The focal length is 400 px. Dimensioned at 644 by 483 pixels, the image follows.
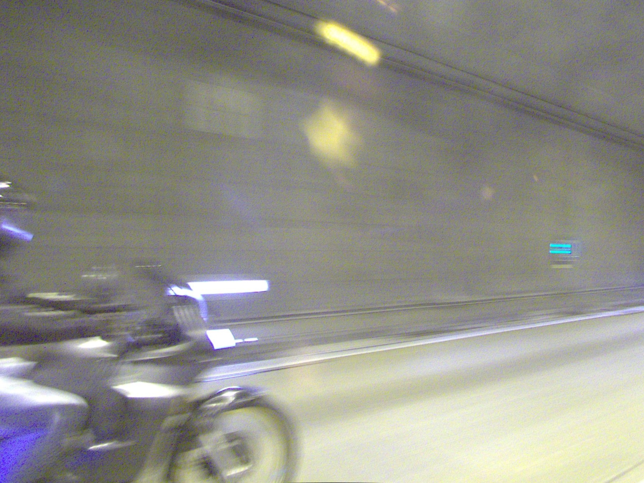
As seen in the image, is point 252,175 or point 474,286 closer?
point 252,175

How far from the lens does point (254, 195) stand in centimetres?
659

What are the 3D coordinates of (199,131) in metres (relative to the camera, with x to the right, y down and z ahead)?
(-1.85, -1.61, 6.10)

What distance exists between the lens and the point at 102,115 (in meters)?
5.44

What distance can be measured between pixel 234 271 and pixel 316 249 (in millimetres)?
1517

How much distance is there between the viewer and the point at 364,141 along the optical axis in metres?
7.62

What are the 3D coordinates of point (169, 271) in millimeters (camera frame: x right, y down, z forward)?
(-2268, 430, 5981)

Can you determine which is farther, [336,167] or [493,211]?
[493,211]

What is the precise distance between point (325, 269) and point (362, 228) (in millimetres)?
1108

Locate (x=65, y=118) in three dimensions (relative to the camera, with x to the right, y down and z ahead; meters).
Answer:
(-3.33, -1.54, 5.27)

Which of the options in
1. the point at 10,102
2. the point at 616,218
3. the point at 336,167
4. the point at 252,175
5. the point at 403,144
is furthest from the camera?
the point at 616,218

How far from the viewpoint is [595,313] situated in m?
8.52

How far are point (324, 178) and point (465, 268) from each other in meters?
4.23

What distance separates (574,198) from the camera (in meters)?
11.6

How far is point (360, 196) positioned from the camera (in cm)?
763

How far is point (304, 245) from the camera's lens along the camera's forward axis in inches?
278

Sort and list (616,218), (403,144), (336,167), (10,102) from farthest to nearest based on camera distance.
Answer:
(616,218), (403,144), (336,167), (10,102)

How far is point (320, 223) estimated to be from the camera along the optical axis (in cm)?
722

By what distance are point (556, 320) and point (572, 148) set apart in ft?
20.3

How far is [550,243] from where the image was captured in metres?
11.0

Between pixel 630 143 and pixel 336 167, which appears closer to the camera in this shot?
pixel 336 167

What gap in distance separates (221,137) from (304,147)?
4.71 feet

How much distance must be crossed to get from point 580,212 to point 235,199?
1062 cm
